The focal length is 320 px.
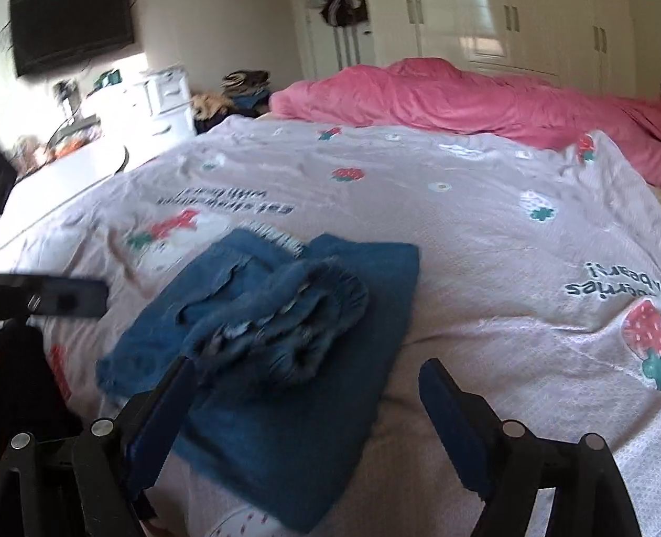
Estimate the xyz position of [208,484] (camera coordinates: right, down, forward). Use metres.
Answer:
(-0.067, 0.122, 0.142)

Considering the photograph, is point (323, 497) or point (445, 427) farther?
point (323, 497)

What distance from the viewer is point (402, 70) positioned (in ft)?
4.42

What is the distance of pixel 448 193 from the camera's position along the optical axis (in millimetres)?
405

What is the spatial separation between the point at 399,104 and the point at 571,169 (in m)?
0.48

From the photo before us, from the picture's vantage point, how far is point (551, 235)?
11.88 inches

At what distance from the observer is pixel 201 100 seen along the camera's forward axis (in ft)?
5.16

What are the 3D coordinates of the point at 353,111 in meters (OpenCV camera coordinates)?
(0.069, -0.433, 0.818)

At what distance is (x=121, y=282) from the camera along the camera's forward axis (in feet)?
1.00

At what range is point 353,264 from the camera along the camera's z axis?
258 millimetres

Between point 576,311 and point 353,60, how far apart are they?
11.207 ft

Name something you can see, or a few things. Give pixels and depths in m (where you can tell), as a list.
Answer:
- wall television (73,24)
- pants (311,405): 0.167 m

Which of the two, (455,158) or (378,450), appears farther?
(455,158)

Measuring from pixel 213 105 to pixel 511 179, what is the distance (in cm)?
174.6

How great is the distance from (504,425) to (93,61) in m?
2.08

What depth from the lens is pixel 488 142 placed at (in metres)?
0.55

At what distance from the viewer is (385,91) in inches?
30.17
